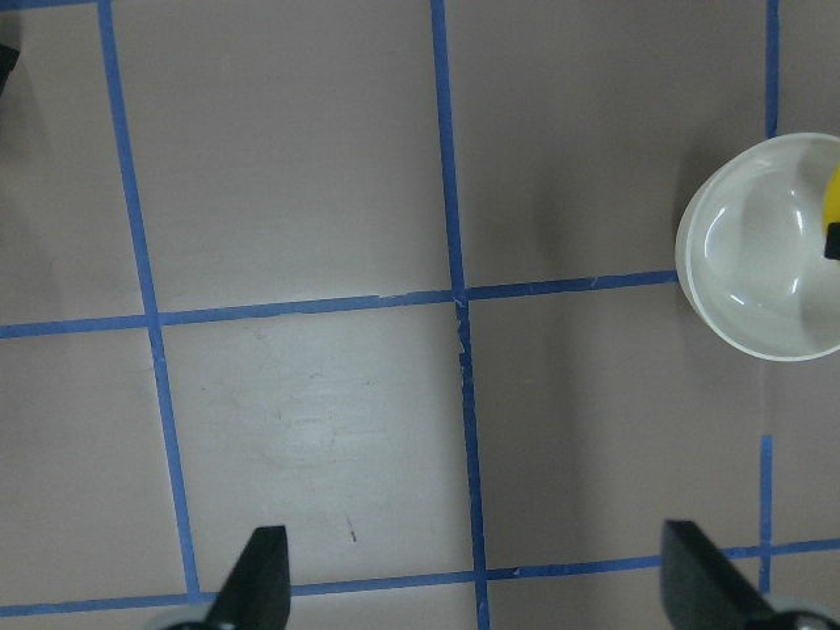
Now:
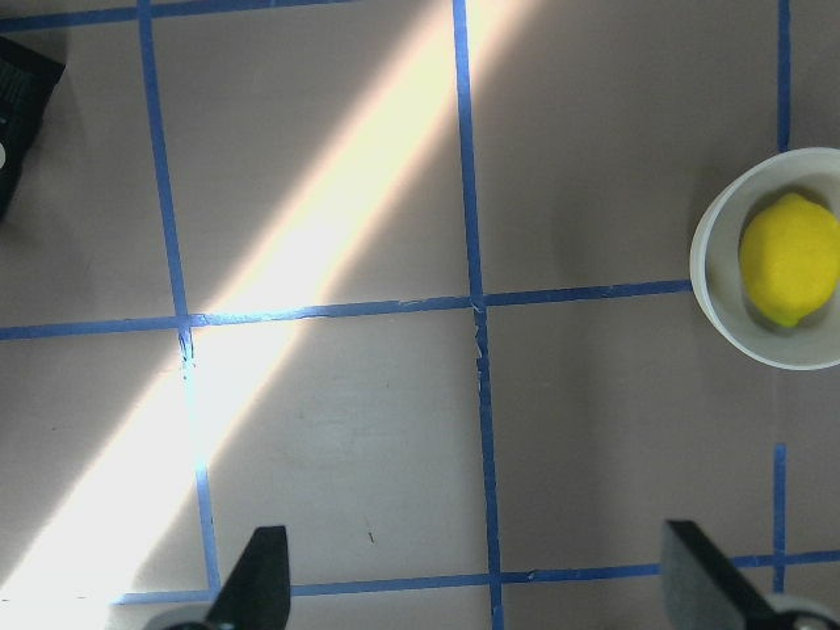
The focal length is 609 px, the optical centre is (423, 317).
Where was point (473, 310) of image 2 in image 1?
[454, 304]
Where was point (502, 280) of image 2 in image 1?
[483, 273]
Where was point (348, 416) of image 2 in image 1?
[327, 415]
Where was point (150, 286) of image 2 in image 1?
[117, 284]
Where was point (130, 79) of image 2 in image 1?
[90, 66]
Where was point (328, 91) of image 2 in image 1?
[300, 77]
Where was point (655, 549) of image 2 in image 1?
[642, 543]
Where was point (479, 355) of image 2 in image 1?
[462, 350]
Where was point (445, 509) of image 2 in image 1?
[429, 508]
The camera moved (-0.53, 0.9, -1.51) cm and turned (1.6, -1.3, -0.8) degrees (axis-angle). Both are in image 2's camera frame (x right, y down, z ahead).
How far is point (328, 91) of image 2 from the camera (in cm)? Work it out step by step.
Match in image 1: (300, 77)
Lens distortion: small
Without the rotation = (300, 77) rotated by (-1.6, 1.3, 0.8) degrees = (319, 96)
Parallax in x = 319 - 328 = -9 px, too small to triangulate
Estimated depth ≈ 46.9 cm
